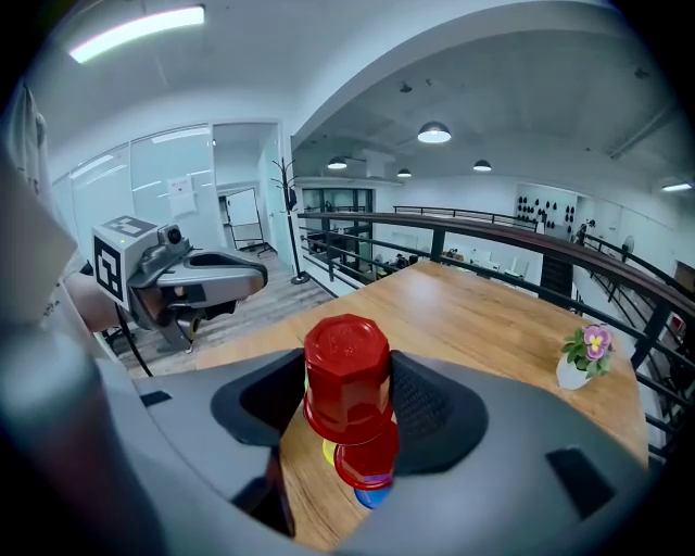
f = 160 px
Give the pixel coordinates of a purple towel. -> not in frame
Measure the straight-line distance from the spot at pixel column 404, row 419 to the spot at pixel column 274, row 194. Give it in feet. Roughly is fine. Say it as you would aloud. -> ten feet
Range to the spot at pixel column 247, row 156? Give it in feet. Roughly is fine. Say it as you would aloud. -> eleven feet
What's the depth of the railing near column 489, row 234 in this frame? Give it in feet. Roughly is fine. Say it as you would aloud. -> two feet
